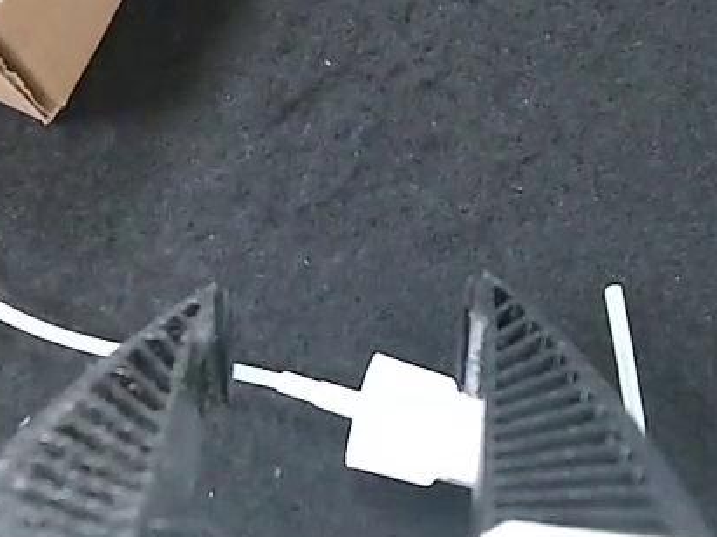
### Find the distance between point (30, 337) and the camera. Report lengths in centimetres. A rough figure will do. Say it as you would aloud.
Seventeen centimetres

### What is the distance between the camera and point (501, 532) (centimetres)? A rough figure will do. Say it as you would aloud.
Eight centimetres

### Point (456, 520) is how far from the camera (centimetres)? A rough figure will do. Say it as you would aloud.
Seventeen centimetres

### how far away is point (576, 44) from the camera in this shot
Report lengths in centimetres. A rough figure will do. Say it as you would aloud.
Nineteen centimetres

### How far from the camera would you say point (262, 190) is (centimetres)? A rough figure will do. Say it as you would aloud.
Eighteen centimetres

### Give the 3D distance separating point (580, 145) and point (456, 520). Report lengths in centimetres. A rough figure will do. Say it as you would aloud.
Nine centimetres

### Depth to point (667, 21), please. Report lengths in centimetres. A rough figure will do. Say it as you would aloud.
Nineteen centimetres

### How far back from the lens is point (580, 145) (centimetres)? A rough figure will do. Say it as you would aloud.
Nineteen centimetres

